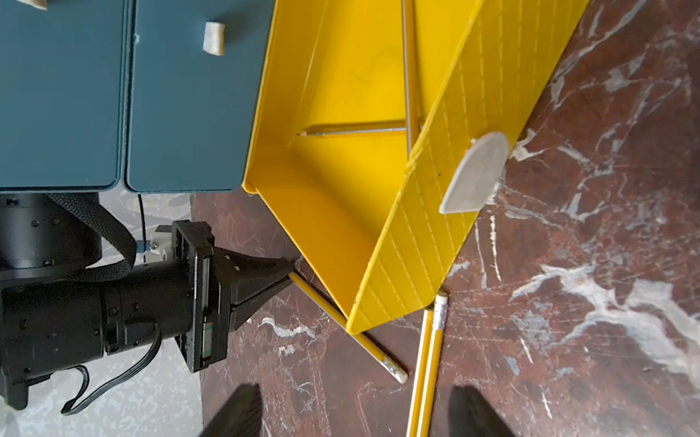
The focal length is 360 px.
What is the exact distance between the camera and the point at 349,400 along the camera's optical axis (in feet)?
0.987

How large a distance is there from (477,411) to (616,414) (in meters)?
0.115

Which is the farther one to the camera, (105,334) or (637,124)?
(105,334)

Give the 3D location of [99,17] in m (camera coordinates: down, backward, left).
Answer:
(-0.094, -0.176, 0.126)

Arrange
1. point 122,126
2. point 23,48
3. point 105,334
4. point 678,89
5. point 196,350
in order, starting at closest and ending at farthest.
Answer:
point 678,89 → point 23,48 → point 122,126 → point 105,334 → point 196,350

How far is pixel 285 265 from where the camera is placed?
1.162 ft

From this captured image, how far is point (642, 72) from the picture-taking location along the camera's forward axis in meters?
0.139

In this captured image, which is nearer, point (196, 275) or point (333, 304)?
point (196, 275)

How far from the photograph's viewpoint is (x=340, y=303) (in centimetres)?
20.0

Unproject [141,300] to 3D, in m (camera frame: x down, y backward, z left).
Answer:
(0.053, -0.259, 0.146)

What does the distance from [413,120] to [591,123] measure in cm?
9.8

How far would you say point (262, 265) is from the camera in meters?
0.342

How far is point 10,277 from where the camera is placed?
8.43 inches

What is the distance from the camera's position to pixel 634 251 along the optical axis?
0.145 metres

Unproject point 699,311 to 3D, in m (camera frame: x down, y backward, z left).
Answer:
(0.031, -0.132, -0.127)

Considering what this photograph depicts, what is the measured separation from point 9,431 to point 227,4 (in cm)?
67.1

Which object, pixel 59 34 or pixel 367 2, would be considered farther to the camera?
pixel 367 2

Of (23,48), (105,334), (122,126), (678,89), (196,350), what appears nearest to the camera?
(678,89)

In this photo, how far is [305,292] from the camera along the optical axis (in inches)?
13.29

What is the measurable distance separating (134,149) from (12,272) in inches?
3.81

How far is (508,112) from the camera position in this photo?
0.161m

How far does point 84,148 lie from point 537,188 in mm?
241

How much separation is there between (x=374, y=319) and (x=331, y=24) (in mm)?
219
